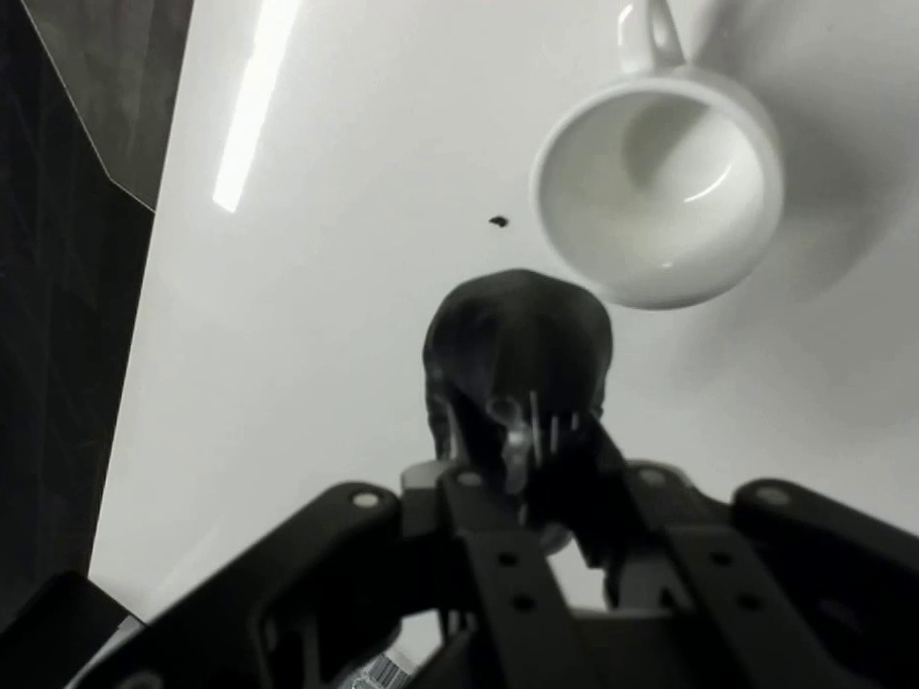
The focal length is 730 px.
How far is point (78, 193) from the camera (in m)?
1.669
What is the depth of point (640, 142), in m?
0.217
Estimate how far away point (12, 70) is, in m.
1.550
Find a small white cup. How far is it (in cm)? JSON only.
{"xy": [658, 168], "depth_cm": 22.0}
